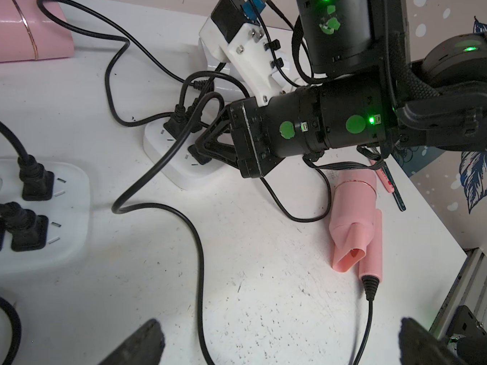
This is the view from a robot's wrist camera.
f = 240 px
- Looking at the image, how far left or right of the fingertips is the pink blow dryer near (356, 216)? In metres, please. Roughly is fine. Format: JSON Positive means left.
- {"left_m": -0.11}
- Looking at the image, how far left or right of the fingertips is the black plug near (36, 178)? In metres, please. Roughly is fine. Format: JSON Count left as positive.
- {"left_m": 0.20}
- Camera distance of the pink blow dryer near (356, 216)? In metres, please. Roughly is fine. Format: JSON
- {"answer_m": 0.34}
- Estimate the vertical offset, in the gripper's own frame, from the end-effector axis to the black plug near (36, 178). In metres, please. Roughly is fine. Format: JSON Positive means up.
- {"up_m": 0.01}
